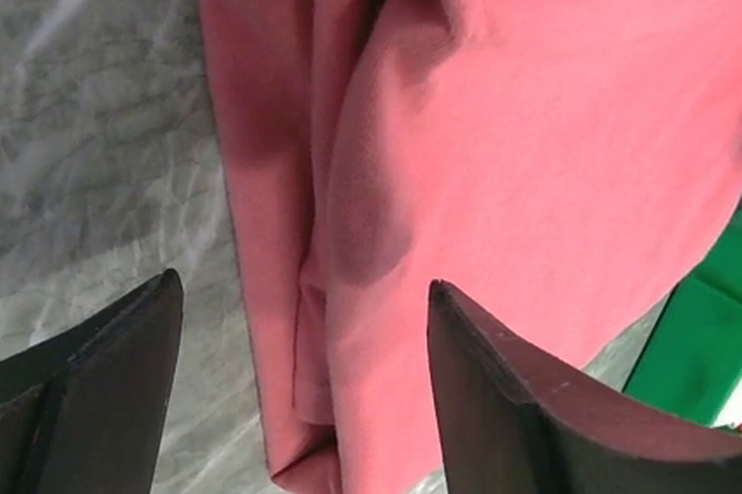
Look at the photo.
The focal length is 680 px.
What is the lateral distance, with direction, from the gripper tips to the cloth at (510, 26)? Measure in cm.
4.0 centimetres to the right.
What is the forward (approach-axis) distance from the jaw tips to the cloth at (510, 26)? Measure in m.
About 0.030 metres.
